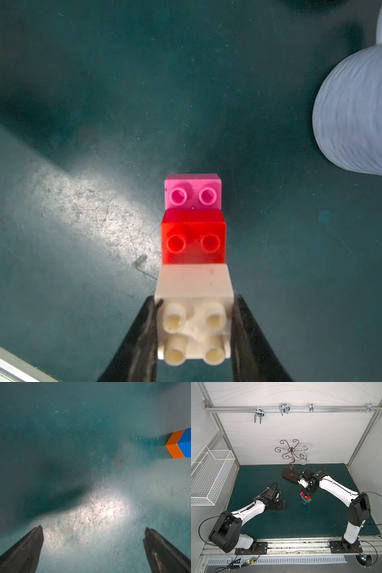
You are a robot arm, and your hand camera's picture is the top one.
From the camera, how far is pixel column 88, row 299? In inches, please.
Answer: 10 inches
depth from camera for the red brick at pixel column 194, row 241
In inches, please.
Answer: 4 inches
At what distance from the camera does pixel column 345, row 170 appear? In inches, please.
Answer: 9 inches
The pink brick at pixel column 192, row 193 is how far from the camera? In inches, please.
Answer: 4 inches
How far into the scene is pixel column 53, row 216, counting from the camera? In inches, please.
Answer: 9 inches
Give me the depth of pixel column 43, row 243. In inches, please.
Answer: 9 inches
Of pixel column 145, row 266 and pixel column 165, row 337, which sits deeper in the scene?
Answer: Pixel column 145, row 266
